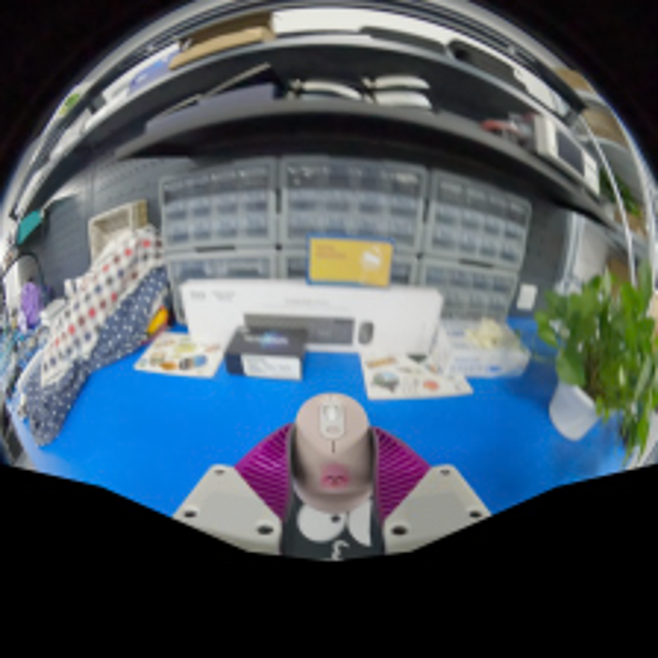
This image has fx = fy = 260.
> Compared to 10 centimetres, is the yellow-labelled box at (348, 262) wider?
nope
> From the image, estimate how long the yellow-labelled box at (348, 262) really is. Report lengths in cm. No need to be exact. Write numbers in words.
fourteen centimetres
